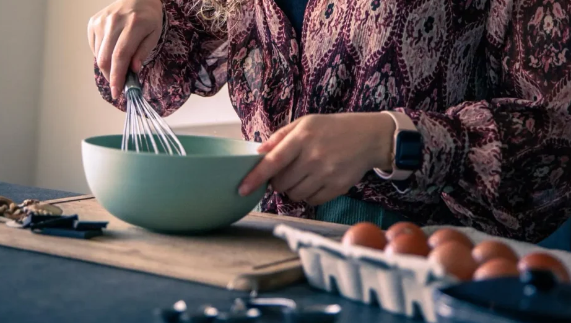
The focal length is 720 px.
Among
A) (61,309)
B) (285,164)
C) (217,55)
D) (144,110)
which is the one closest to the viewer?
(61,309)

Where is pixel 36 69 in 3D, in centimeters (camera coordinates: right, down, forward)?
(-100, -37, 288)

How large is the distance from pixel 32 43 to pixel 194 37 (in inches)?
73.7

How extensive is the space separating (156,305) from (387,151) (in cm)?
32

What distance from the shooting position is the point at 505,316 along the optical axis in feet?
1.26

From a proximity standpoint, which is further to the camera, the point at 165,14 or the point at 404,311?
the point at 165,14

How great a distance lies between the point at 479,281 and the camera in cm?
42

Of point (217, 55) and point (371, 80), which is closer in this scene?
point (371, 80)

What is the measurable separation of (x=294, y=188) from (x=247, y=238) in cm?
8

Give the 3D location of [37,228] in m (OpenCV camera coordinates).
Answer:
(-0.25, 0.07, 0.74)

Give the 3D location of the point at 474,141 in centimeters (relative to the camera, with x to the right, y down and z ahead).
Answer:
(21, -2, 81)

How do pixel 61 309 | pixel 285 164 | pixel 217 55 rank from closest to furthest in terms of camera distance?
pixel 61 309 → pixel 285 164 → pixel 217 55

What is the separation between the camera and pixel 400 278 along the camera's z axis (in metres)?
0.52

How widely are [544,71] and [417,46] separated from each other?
17cm

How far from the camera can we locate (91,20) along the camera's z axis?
997 millimetres

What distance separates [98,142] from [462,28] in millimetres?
488

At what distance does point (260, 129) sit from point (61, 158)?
2.00 metres

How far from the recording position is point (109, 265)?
646mm

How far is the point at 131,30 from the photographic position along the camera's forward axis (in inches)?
37.0

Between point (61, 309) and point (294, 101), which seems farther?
point (294, 101)

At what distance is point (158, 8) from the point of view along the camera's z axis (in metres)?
1.03

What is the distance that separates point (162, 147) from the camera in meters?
0.92

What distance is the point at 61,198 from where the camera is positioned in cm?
101
